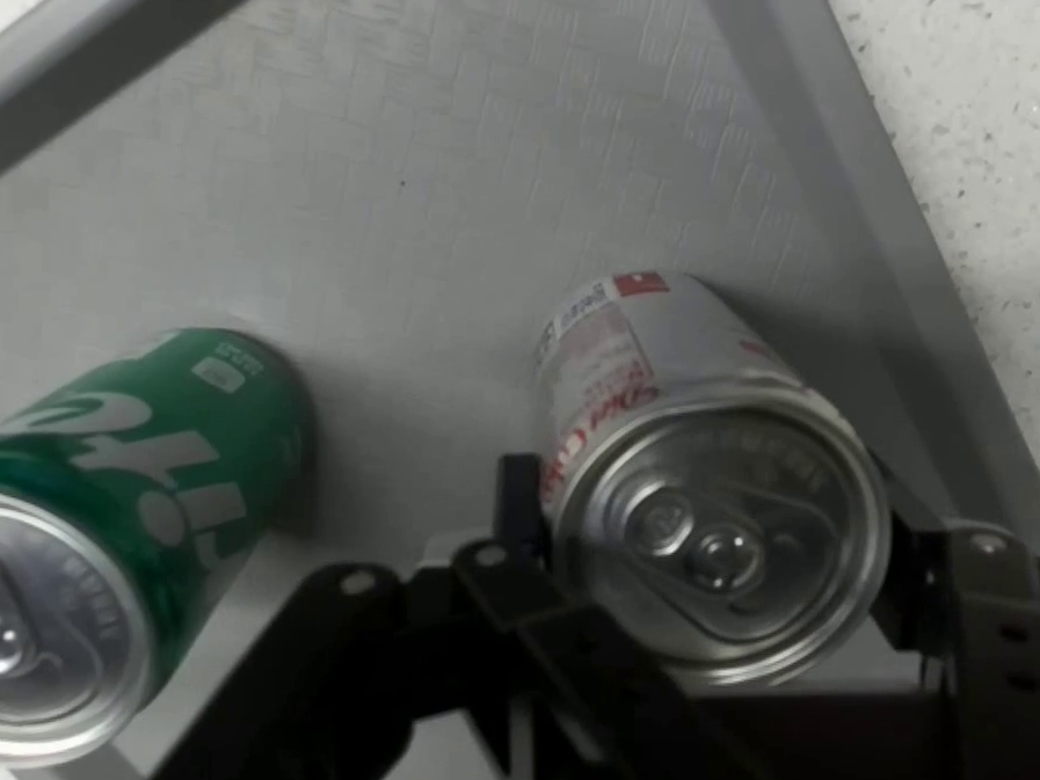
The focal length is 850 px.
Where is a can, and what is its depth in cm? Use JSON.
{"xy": [26, 577], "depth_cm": 13.8}
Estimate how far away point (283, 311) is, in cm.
22.9
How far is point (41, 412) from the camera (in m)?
0.161
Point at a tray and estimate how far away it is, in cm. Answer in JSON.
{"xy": [350, 181], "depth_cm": 21.8}
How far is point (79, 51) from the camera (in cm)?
19.6
